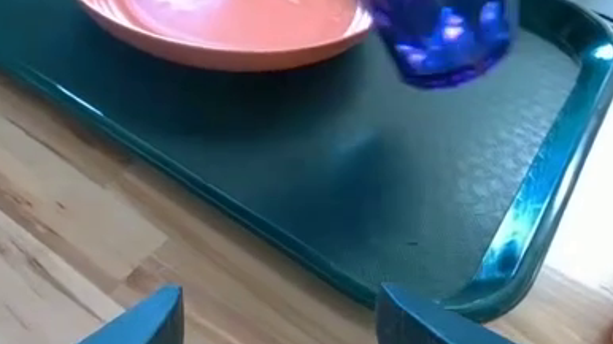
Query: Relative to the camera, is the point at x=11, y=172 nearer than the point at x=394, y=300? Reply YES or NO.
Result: NO
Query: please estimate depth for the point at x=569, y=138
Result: ~349 mm
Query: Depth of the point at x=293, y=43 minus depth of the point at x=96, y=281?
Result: ~139 mm
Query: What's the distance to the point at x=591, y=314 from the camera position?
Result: ~280 mm
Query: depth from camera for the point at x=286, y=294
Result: ~250 mm
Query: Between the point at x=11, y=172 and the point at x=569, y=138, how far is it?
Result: ~336 mm
